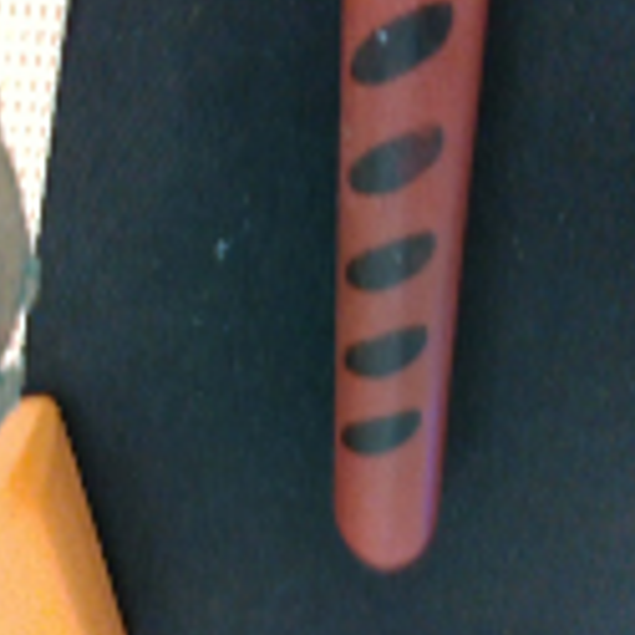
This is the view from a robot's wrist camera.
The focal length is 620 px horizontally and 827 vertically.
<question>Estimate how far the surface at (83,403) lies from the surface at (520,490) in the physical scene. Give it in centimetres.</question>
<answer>8.3 centimetres</answer>
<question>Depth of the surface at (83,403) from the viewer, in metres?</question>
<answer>0.115 metres</answer>
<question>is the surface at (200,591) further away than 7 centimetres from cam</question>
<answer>yes</answer>
